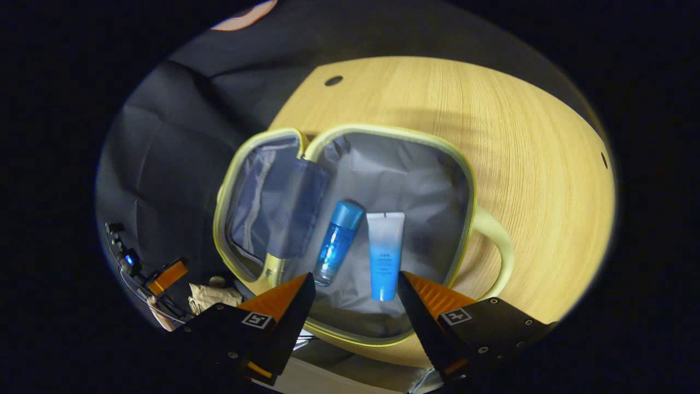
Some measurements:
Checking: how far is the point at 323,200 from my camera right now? About 26 centimetres.
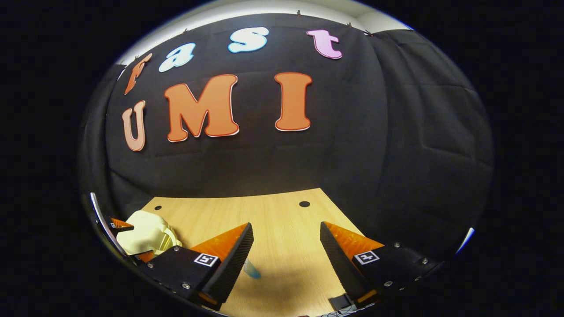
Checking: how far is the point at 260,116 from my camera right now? About 54 centimetres.
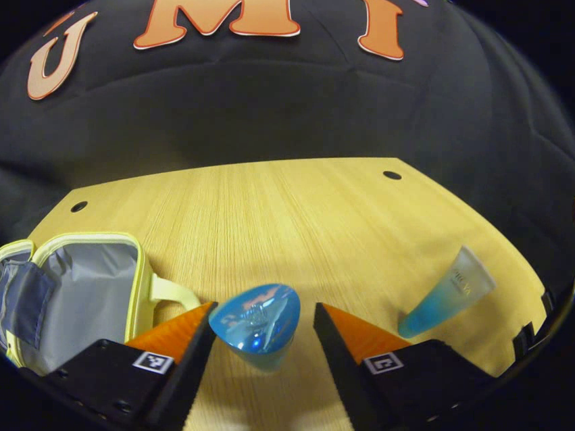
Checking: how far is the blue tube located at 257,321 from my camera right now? About 10 centimetres.
